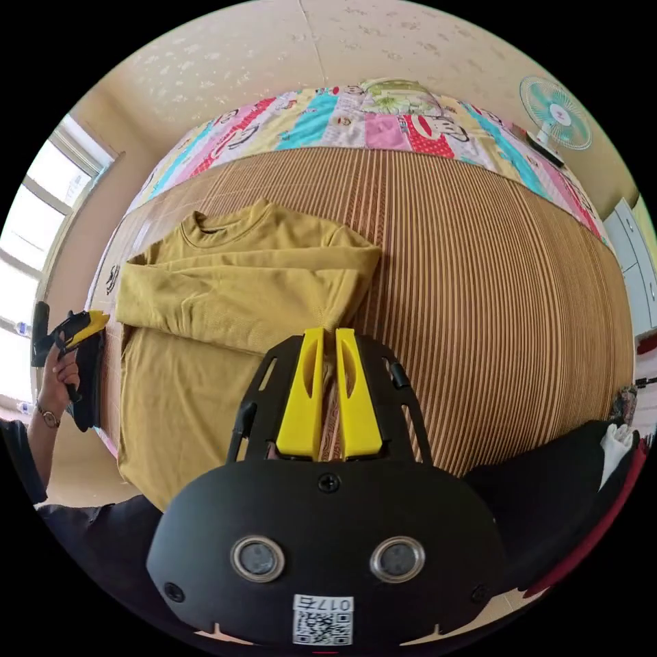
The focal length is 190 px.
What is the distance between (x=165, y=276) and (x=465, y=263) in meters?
0.523

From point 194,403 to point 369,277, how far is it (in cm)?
30.9

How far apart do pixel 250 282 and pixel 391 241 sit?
0.688 ft

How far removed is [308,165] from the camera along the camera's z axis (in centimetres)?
31.1

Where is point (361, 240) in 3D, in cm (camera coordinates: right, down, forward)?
(4.9, -13.5, 24.9)

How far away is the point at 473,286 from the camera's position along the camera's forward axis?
0.221m

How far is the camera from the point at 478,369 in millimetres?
201

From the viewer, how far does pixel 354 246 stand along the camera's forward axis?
0.241 m

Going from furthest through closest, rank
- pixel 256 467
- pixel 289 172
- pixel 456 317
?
pixel 289 172 > pixel 456 317 > pixel 256 467

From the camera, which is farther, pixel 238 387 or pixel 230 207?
pixel 230 207

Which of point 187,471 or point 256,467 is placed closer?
point 256,467

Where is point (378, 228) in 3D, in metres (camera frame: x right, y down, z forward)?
(0.080, -0.163, 0.259)

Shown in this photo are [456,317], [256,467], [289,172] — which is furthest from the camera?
[289,172]

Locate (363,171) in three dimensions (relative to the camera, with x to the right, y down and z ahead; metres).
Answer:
(0.072, -0.321, 0.289)

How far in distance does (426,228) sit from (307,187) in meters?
0.228

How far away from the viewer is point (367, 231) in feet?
0.854

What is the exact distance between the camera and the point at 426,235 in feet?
0.801

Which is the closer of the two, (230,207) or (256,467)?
(256,467)

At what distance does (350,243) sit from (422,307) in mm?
128

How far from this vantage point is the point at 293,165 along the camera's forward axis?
1.041 feet

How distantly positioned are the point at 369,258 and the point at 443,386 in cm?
18.6

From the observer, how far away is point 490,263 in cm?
22.1

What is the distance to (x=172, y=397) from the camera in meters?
0.246
